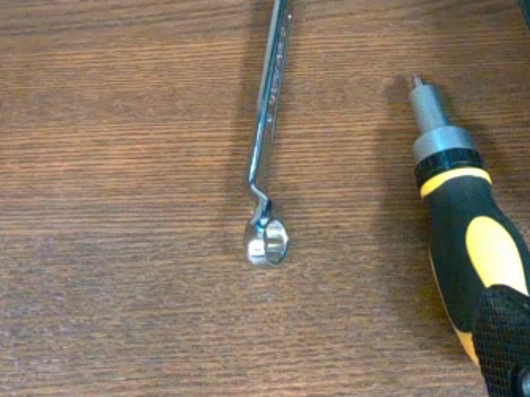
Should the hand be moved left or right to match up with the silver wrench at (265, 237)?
My answer: right.
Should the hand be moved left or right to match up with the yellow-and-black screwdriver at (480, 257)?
My answer: right.
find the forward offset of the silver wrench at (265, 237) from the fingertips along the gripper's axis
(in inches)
About 3.4in, forward only.
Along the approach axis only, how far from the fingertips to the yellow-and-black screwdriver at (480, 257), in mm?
That'd be 55mm.
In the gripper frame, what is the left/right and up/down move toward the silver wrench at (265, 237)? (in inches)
The in-plane displacement from the gripper axis to the silver wrench at (265, 237) amounts to 0.4in to the right and 1.9in down.
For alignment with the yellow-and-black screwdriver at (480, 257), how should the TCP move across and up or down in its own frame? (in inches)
It's 3.0in to the right and 1.2in down in the gripper's frame.
